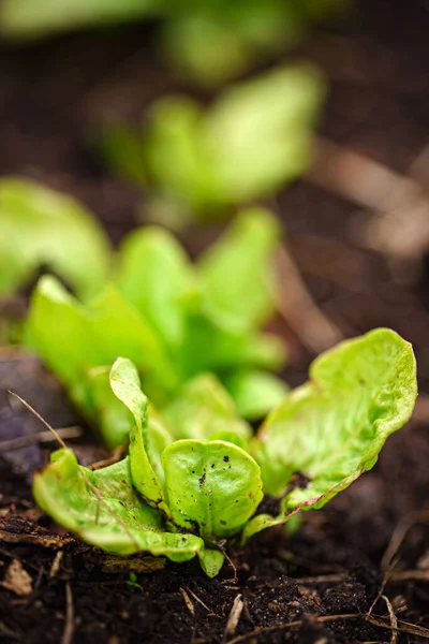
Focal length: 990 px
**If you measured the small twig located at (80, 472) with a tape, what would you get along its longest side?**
4.6 cm

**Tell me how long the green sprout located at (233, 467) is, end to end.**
9.5 cm

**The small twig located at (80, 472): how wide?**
0.1 cm

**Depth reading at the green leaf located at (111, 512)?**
22.8 cm

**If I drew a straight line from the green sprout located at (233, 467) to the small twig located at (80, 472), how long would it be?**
3.7 cm

